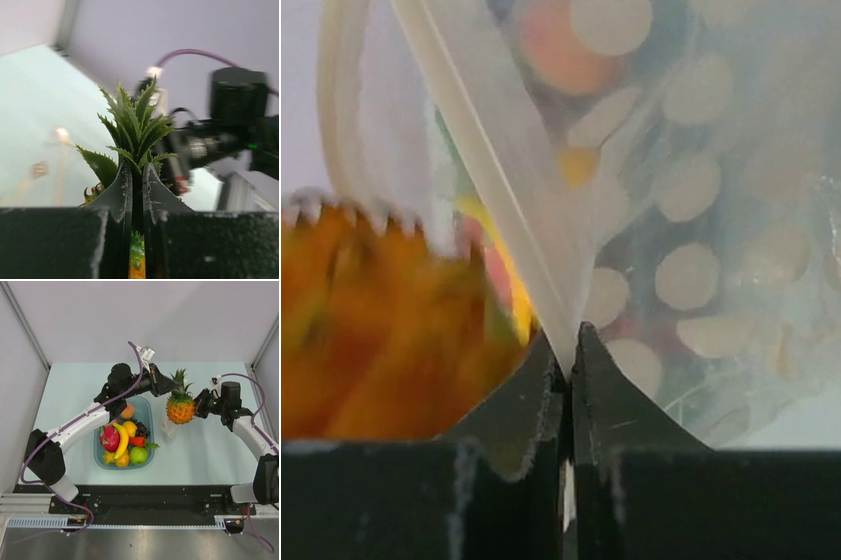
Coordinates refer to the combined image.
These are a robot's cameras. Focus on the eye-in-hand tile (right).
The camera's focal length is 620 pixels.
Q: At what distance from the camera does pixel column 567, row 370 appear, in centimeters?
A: Approx. 11.5 cm
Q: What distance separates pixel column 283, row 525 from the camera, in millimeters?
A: Approx. 33 mm
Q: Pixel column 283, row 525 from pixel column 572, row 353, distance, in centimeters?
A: Approx. 9.0 cm
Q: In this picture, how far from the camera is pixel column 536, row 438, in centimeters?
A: Approx. 8.1 cm
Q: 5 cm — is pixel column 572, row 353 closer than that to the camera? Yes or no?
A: No
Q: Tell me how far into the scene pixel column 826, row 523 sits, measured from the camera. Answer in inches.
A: Approx. 1.3 in
